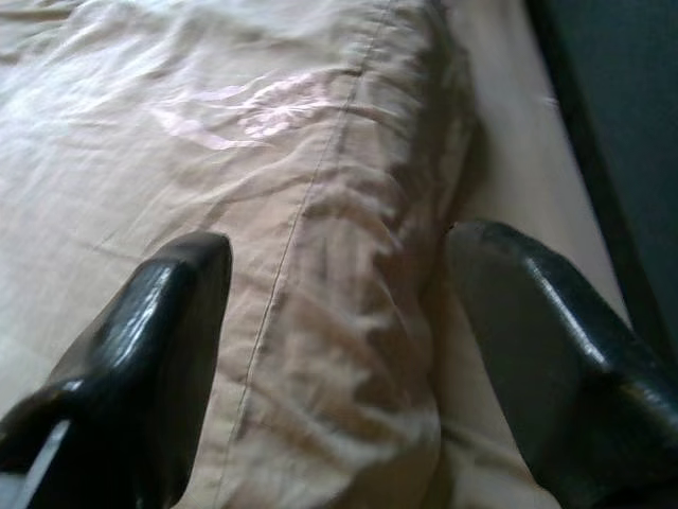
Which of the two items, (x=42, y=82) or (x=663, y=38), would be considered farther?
(x=42, y=82)

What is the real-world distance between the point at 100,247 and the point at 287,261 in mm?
116

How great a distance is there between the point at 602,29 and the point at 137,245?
1.378ft

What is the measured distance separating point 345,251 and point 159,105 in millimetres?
189

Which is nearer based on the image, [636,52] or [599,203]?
[636,52]

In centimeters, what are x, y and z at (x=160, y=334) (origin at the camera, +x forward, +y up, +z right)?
(6.0, -1.2, -2.5)

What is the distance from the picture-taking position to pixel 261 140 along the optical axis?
10.70 inches

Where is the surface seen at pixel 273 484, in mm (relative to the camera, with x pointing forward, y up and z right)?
(175, -97, -26)

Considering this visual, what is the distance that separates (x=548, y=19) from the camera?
1.565ft

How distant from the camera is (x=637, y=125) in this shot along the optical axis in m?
0.33

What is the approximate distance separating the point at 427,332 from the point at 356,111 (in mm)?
151

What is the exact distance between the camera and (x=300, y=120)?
0.28 metres

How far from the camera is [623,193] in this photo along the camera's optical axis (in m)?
0.35

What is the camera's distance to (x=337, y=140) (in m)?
0.26

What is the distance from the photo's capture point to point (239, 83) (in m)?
0.31

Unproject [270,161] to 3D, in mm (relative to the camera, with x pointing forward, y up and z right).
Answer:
(261, 54, -41)

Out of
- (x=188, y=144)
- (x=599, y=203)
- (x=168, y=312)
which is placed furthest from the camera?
(x=599, y=203)

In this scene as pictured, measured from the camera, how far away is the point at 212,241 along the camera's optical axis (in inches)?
3.61

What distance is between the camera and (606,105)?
37.0 centimetres

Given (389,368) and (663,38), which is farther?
(663,38)

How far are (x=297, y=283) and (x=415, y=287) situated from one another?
94mm

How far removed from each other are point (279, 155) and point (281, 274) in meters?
0.08

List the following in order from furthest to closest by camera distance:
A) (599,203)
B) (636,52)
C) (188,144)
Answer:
1. (599,203)
2. (636,52)
3. (188,144)
